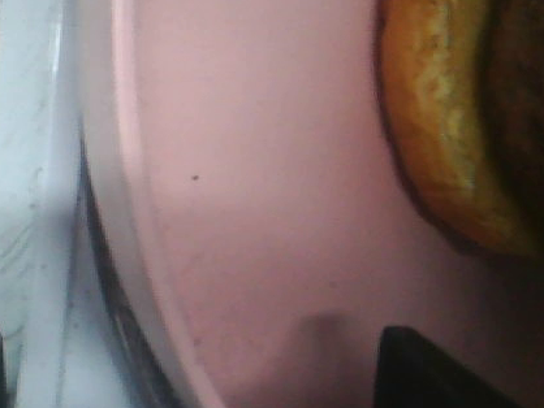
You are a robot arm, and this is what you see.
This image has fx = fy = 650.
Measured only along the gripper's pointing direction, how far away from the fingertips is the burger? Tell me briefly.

Looks like 5.5 centimetres.

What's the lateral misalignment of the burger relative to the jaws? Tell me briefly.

It's 7.2 centimetres right.

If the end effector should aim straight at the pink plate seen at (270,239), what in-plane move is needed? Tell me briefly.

Adjust 1.8 centimetres right and 1.1 centimetres up.

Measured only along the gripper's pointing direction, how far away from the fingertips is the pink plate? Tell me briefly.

Approximately 3.4 centimetres.

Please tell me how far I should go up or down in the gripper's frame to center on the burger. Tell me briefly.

Go 5.5 centimetres up.

